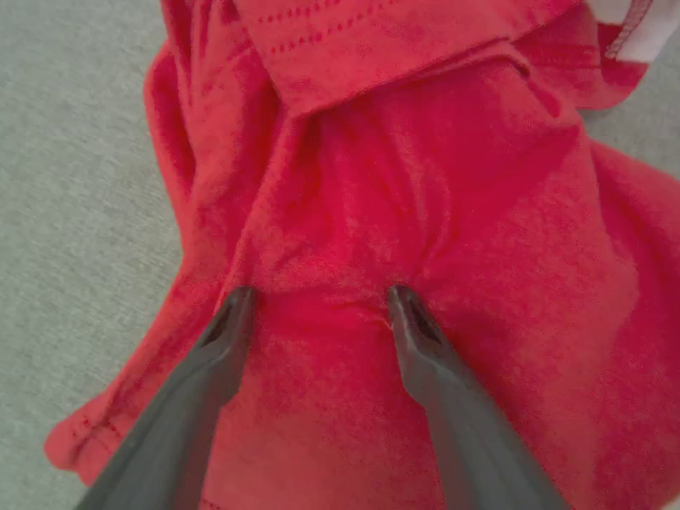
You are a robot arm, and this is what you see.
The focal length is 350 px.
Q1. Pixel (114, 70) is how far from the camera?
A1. approx. 14 cm

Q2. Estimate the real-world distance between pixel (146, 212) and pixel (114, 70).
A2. approx. 7 cm

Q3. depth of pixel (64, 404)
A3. approx. 11 cm

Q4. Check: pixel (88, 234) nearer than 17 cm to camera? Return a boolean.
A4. true

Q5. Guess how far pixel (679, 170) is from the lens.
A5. approx. 14 cm

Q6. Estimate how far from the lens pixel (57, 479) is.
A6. approx. 11 cm

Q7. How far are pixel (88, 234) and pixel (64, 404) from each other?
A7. approx. 6 cm

